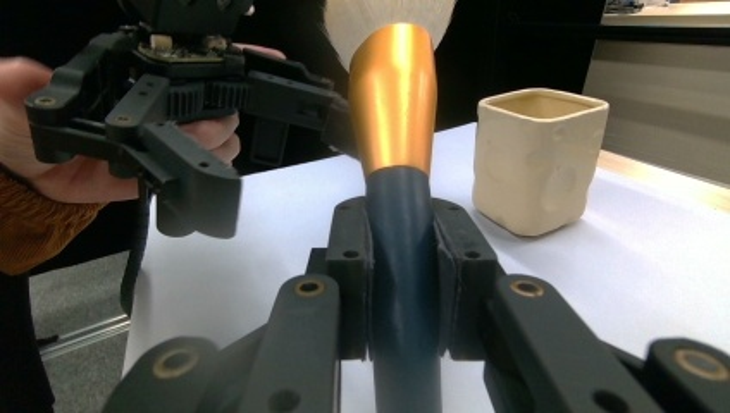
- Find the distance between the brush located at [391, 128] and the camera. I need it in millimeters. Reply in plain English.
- Measured from the camera, the brush located at [391, 128] is 89 mm away.
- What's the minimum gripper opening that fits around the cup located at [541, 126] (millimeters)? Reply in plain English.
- The real-world width of the cup located at [541, 126] is close to 97 mm.
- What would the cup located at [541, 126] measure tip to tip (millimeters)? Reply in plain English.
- The estimated length of the cup located at [541, 126] is 136 mm.
